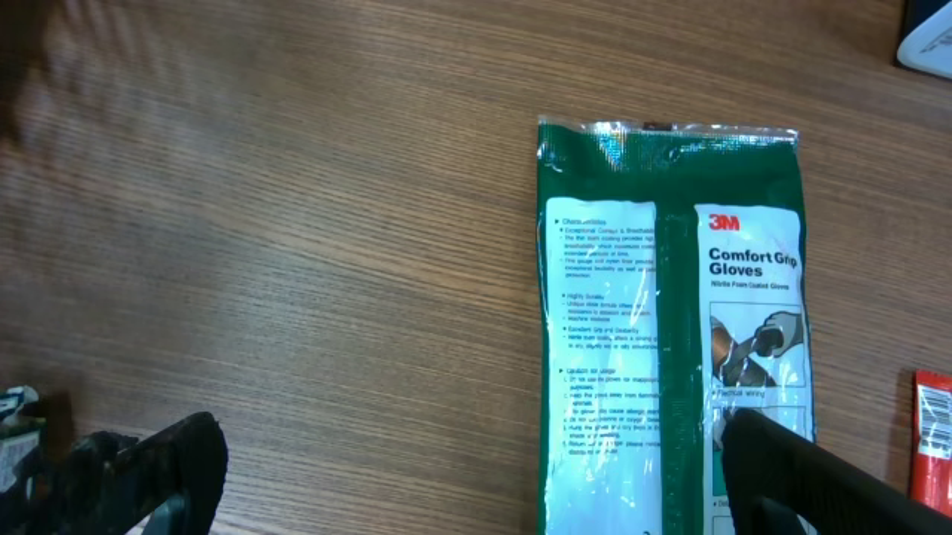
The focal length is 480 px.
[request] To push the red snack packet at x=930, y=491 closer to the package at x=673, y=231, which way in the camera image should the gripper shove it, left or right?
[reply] left
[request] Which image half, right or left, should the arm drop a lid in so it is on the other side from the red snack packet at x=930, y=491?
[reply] left
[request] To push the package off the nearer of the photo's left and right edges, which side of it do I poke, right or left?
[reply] left
